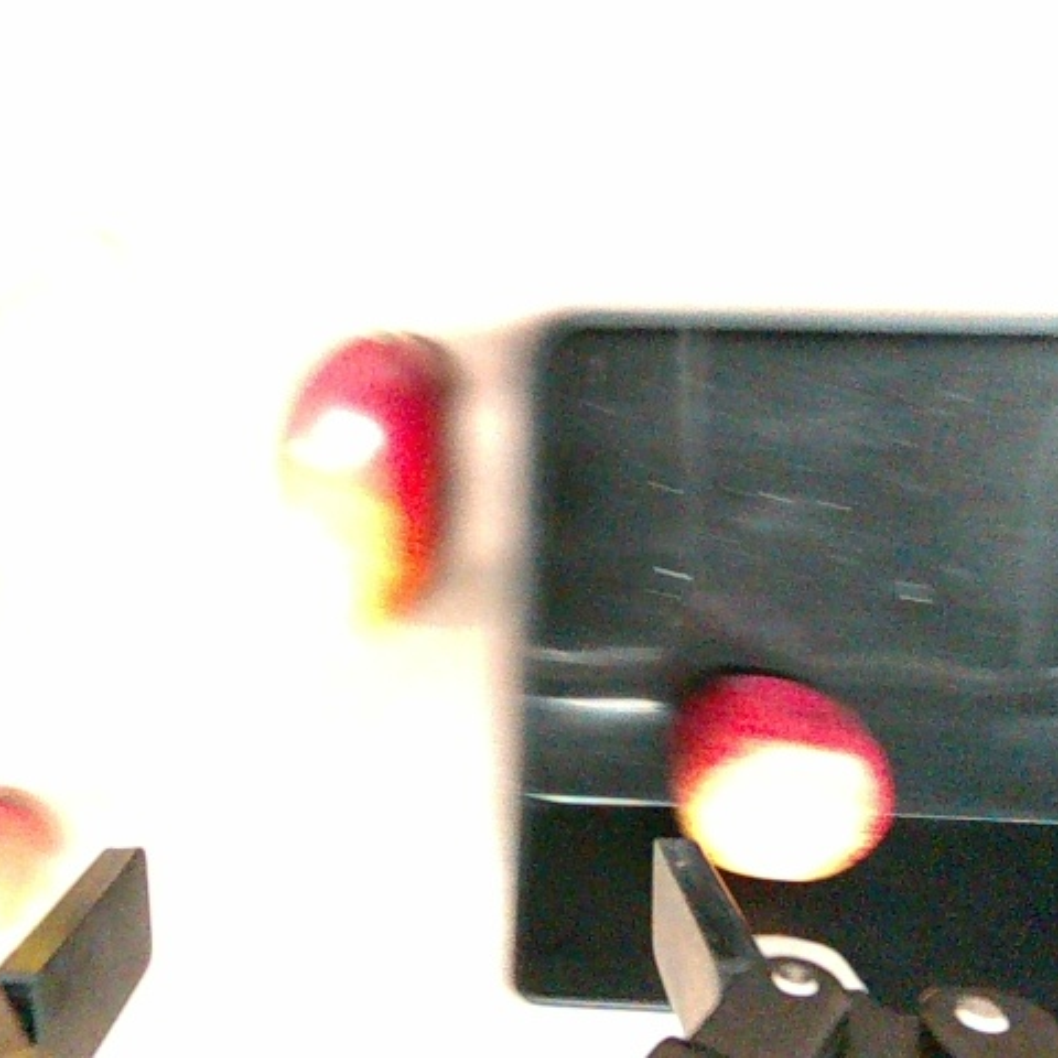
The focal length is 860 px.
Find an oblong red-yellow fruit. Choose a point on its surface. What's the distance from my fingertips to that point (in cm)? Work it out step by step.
Where the fingertips would meet: pixel (407, 861), depth ≈ 16.4 cm
Oblong red-yellow fruit: pixel (779, 776), depth ≈ 31.4 cm
Forward = object depth - fingertip depth = 31.4 - 16.4 = 15.0 cm
Right of the fingertips ≈ 12.8 cm
Down from the fingertips ≈ 2.6 cm
Straight-line distance = √(forward² + right² + down²) = √(15.0² + 12.8² + 2.6²) = 19.9 cm
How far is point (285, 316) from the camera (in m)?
0.315
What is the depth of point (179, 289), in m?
0.313
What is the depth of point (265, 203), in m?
0.300
